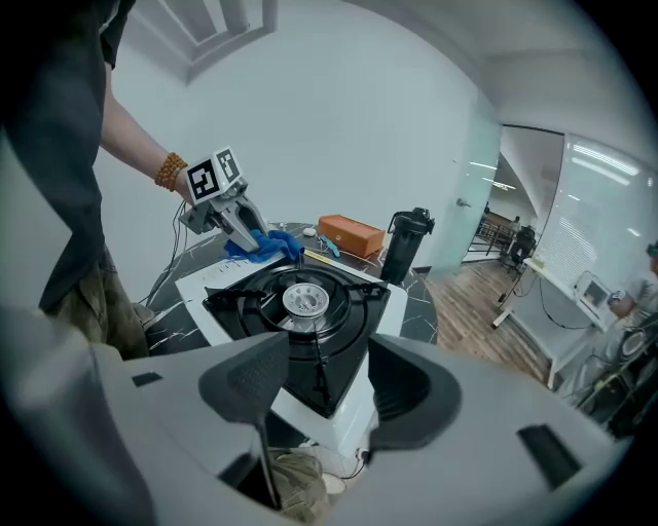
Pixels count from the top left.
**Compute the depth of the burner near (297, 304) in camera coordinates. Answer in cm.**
22

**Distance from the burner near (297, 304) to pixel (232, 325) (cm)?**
9

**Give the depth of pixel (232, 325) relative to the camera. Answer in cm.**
17

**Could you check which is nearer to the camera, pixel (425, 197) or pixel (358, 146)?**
pixel (358, 146)

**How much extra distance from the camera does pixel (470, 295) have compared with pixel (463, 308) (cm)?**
22

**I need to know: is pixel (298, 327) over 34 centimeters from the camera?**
no

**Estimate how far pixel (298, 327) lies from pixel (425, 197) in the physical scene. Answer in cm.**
167

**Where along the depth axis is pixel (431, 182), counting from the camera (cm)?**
127

